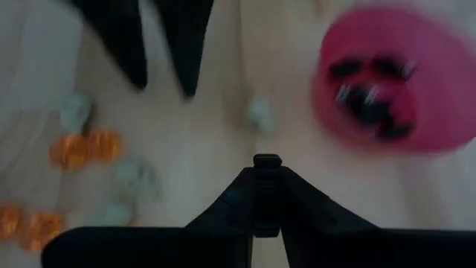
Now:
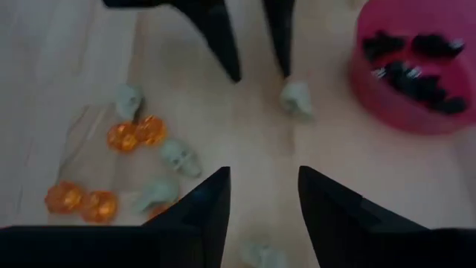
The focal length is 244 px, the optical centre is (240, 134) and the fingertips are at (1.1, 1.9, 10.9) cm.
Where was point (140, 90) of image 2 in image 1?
[91, 97]
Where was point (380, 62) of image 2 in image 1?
[339, 85]
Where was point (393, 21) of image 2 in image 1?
[355, 44]
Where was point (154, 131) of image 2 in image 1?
[107, 147]
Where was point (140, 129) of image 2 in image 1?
[92, 144]
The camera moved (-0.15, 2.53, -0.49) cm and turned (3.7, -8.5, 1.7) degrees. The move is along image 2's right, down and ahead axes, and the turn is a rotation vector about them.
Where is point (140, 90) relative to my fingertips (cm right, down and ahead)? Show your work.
In image 1: (91, 97)
Lens distortion: small
Corrected for the turn = (91, 97) rotated by (-3.7, 8.5, -1.7) degrees = (137, 119)
Parallax in y = 119 - 90 = 29 px
Pixels from centre = 119 - 134 = -15 px
Depth = (focal length × move down - pixels from centre × move ahead) / parallax = (244 × 2.53 - (-15) × (-0.49)) / 29 = (617.32 - 7.35) / 29 = 609.97 / 29 = 21.0 cm
Right of the camera = (x - centre x) × depth / focal length = (140 - 240) × 21.0 / 244 = -8.6 cm
Down from the camera = (y - centre y) × depth / focal length = (90 - 134) × 21.0 / 244 = -3.8 cm
Offset = (right, down, depth) - fingertips = (-8.6, -3.8, 21.0) - (1.1, 1.9, 10.9) = (-9.7, -5.7, 10.1) cm
Between the fingers? no
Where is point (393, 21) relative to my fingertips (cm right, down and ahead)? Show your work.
In image 1: (355, 44)
Lens distortion: small
Corrected for the turn = (355, 44) rotated by (-3.7, 8.5, -1.7) degrees = (397, 51)
Parallax in y = 51 - 21 = 30 px
Pixels from centre = 51 - 134 = -83 px
Depth = (focal length × move down - pixels from centre × move ahead) / parallax = (244 × 2.53 - (-83) × (-0.49)) / 30 = (617.32 - 40.67) / 30 = 576.65 / 30 = 19.2 cm
Right of the camera = (x - centre x) × depth / focal length = (393 - 240) × 19.2 / 244 = 12.0 cm
Down from the camera = (y - centre y) × depth / focal length = (21 - 134) × 19.2 / 244 = -8.9 cm
Offset = (right, down, depth) - fingertips = (12.0, -8.9, 19.2) - (1.1, 1.9, 10.9) = (10.9, -10.8, 8.3) cm
Between the fingers? no
